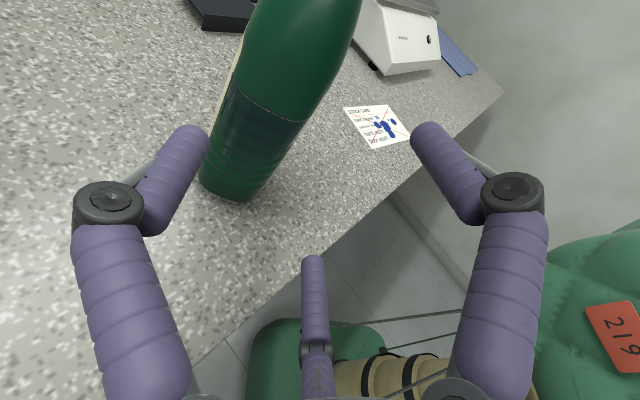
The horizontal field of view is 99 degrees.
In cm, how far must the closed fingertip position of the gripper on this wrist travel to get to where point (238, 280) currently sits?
10.9

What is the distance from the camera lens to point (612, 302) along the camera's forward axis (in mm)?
307

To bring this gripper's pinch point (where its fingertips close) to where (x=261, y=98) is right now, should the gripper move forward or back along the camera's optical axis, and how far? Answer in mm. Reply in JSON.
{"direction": "forward", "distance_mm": 18}

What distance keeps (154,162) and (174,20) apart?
31.0 centimetres

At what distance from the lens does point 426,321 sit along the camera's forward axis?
60.33 inches

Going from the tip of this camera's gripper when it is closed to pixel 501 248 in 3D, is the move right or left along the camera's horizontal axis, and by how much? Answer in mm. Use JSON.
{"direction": "right", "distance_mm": 46}

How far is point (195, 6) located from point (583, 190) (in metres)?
1.672

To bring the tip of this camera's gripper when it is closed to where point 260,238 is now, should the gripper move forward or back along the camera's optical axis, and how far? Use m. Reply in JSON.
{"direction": "forward", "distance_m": 0.096}

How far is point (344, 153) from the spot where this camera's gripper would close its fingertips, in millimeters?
226

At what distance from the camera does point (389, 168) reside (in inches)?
15.14

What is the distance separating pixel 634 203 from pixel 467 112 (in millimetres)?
1099

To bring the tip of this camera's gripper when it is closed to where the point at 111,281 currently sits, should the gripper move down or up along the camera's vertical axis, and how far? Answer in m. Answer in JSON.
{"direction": "down", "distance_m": 0.020}

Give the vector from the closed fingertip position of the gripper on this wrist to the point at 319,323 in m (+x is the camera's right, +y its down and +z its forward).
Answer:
(0.003, 0.063, 0.002)

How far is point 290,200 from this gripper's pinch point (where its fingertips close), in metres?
0.135

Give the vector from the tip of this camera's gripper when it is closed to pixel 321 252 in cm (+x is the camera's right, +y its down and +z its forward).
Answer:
(0.5, 5.2, 12.1)

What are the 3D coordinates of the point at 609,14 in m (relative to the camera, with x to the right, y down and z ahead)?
(1.082, -0.694, 1.032)

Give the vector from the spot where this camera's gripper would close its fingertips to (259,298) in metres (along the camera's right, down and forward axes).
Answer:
(-0.040, 0.076, 0.071)

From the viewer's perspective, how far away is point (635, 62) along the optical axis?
103.9 centimetres

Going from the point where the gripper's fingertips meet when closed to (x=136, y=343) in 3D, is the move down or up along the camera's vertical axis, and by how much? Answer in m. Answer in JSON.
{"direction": "down", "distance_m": 0.030}

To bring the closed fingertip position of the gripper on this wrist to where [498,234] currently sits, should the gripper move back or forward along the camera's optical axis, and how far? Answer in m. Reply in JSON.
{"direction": "back", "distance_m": 0.063}
